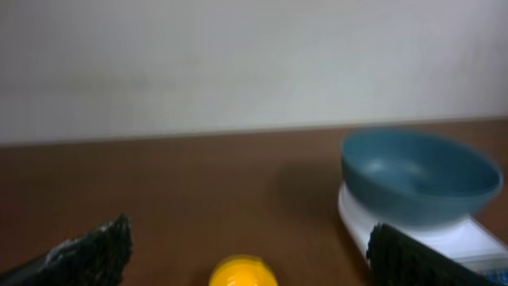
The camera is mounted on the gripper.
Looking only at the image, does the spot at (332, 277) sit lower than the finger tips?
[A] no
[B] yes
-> B
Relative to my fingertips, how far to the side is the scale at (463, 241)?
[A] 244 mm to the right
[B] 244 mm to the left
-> A
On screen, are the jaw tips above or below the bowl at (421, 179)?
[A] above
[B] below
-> B
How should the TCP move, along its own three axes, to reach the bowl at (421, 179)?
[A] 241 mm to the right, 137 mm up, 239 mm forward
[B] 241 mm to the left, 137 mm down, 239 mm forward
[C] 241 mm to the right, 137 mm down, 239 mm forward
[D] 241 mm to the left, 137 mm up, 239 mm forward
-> C
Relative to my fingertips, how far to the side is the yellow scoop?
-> 11 mm to the left
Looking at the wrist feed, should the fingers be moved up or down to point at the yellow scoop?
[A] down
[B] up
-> A
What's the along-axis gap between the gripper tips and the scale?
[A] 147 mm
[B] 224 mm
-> A
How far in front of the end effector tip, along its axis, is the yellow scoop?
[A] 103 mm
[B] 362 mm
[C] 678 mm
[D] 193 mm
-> A
